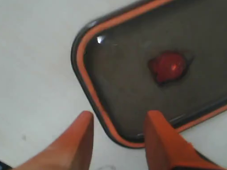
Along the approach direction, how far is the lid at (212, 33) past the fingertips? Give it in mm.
132
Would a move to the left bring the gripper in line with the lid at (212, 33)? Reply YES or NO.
NO
